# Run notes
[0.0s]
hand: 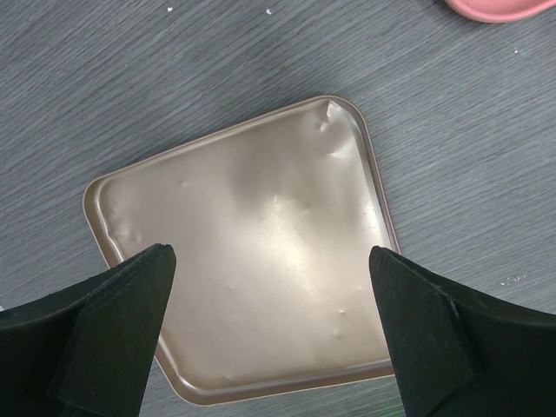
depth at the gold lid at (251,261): 226 millimeters
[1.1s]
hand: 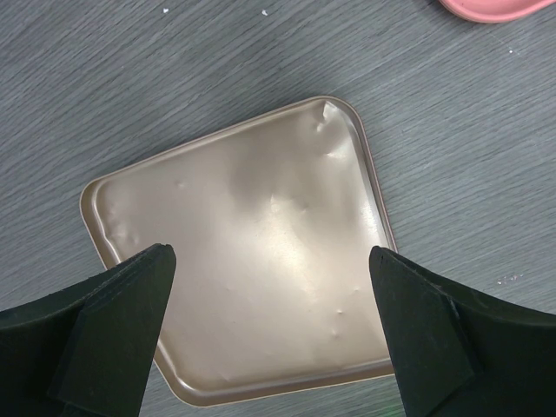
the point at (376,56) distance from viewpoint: 180 millimeters
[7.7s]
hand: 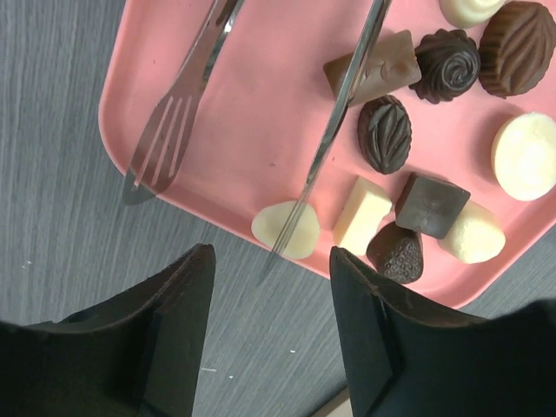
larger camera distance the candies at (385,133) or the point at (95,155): the point at (95,155)
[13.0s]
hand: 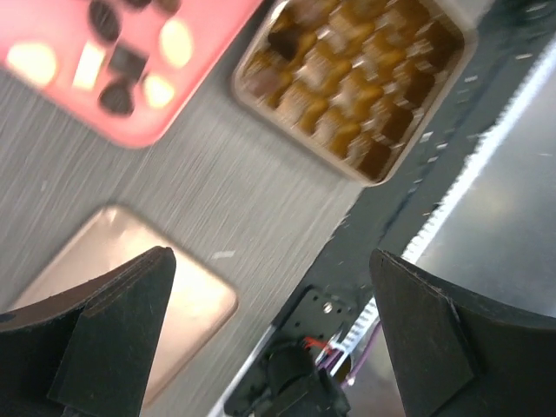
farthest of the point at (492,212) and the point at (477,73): the point at (492,212)
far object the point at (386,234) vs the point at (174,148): the point at (386,234)
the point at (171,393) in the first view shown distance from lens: 274 millimeters
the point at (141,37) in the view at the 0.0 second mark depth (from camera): 194 millimeters
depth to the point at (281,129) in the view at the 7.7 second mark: 166 millimeters
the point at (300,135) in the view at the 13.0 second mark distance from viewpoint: 322 millimeters
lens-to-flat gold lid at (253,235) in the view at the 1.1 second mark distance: 220 millimeters
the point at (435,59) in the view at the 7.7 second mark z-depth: 136 millimeters
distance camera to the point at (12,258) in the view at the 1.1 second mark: 253 millimeters
